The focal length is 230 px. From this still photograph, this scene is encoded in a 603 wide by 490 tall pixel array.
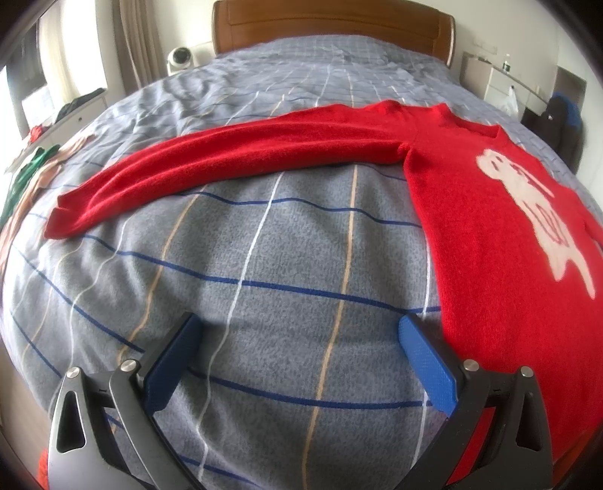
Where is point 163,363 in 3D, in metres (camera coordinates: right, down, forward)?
(-0.048, 0.040, 0.065)

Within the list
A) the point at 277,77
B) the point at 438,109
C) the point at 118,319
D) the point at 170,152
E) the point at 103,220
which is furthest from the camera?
the point at 277,77

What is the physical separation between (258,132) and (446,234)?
16.1 cm

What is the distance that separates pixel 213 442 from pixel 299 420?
3.7 centimetres

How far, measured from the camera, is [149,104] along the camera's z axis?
359mm

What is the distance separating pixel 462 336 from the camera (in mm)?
82

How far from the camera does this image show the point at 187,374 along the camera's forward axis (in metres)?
0.080

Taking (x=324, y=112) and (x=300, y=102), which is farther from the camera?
(x=300, y=102)

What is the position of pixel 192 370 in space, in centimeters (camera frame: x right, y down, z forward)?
(-4.5, 5.0, 8.1)

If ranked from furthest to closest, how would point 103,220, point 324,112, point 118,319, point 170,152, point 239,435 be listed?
1. point 324,112
2. point 170,152
3. point 103,220
4. point 118,319
5. point 239,435

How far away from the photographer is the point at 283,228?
123 mm

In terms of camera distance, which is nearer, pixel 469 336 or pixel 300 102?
pixel 469 336

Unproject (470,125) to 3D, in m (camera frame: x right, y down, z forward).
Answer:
(0.284, -0.208, 0.270)

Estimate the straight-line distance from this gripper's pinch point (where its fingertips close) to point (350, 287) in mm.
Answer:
41

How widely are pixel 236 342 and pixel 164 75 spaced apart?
2.399m

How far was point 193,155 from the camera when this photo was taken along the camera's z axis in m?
0.163

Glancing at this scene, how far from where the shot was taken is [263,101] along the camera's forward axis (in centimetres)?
27.9

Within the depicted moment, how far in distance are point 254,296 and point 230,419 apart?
0.181 feet

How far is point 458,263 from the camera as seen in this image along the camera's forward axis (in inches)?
4.08

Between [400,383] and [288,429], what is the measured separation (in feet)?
0.157

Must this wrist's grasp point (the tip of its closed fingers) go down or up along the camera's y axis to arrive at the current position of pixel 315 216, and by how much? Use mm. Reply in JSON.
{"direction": "up", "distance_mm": 53}

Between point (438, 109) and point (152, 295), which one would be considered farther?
point (438, 109)

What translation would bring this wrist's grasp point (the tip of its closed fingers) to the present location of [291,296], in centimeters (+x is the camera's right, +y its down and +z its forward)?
(-0.3, -1.5, -3.0)

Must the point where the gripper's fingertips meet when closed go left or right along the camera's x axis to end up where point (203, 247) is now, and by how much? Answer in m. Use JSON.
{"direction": "left", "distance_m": 0.051}

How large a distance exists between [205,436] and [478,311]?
13.6 centimetres

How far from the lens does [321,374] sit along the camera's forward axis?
8.2 centimetres

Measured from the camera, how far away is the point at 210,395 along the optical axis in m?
0.075
